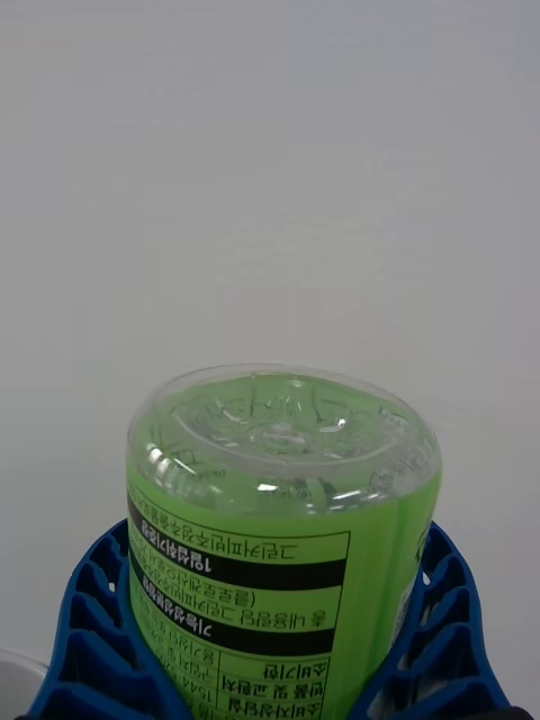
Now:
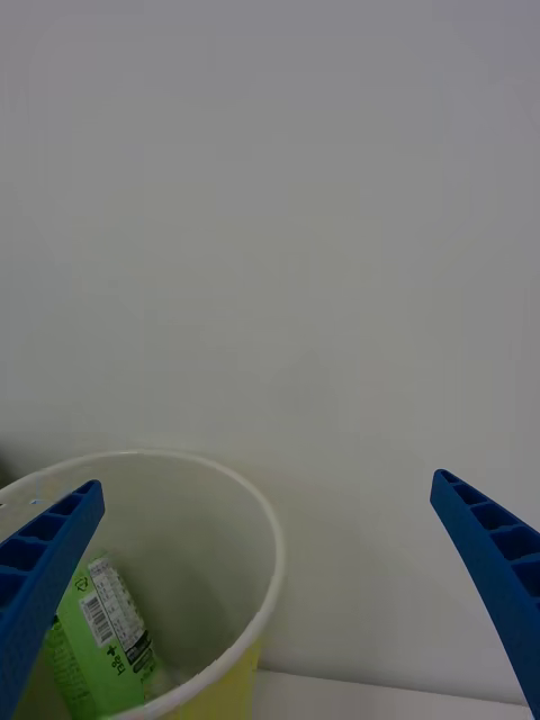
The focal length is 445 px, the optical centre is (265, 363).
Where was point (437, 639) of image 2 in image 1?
out of view
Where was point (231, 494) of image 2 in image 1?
out of view
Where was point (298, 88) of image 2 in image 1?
out of view
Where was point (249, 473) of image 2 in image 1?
out of view
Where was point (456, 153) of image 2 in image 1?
out of view
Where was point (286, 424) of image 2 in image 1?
out of view
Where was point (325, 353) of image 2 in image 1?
out of view
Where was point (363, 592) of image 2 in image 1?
out of view
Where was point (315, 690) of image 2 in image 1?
out of view
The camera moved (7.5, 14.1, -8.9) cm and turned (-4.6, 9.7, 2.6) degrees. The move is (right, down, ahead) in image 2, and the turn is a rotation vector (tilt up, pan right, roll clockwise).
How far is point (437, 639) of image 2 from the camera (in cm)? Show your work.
In image 1: out of view, so can't triangulate
Estimated depth ≈ 39.7 cm
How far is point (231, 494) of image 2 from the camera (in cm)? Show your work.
In image 1: out of view, so can't triangulate
Estimated depth ≈ 33.2 cm
